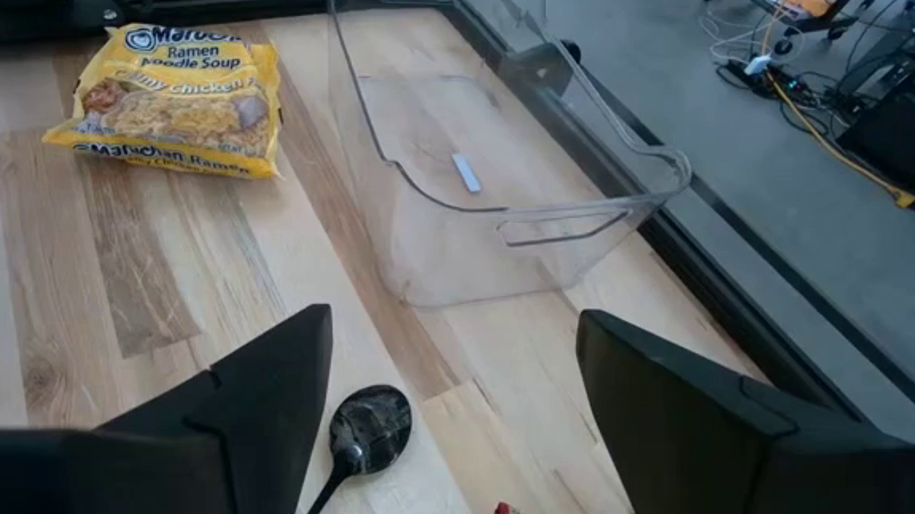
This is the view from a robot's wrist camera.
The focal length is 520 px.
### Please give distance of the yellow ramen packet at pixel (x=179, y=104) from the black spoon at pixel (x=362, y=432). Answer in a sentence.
The distance of the yellow ramen packet at pixel (x=179, y=104) from the black spoon at pixel (x=362, y=432) is about 23.0 centimeters.

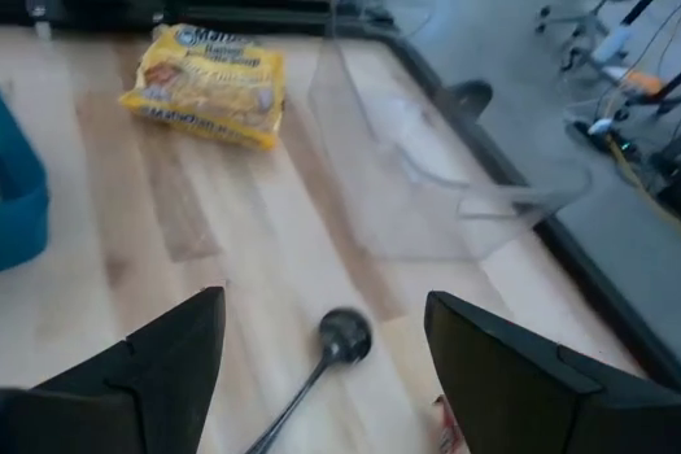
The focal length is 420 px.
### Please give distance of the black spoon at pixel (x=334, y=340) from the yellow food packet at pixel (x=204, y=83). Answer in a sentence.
The distance of the black spoon at pixel (x=334, y=340) from the yellow food packet at pixel (x=204, y=83) is about 23.7 centimeters.

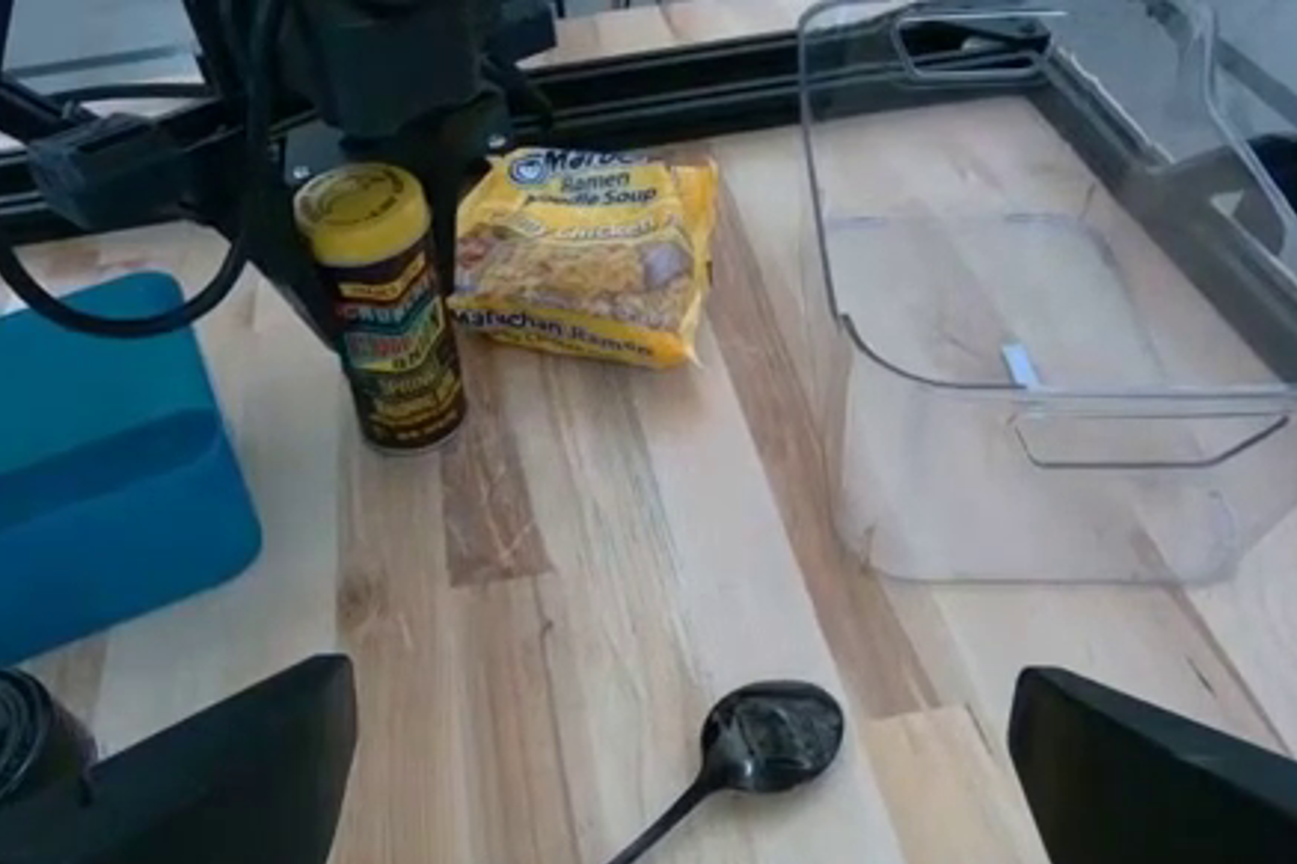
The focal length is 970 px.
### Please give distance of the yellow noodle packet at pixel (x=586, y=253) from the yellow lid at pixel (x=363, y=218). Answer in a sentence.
The distance of the yellow noodle packet at pixel (x=586, y=253) from the yellow lid at pixel (x=363, y=218) is about 11.9 centimeters.

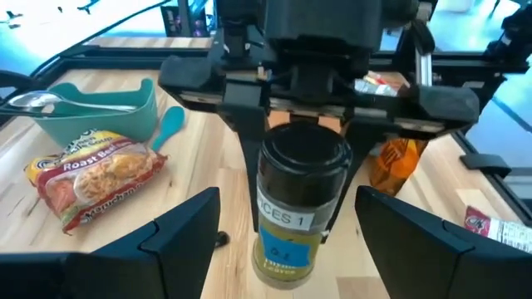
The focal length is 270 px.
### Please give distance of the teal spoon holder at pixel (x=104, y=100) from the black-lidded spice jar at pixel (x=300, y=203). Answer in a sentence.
The distance of the teal spoon holder at pixel (x=104, y=100) from the black-lidded spice jar at pixel (x=300, y=203) is about 43.1 centimeters.

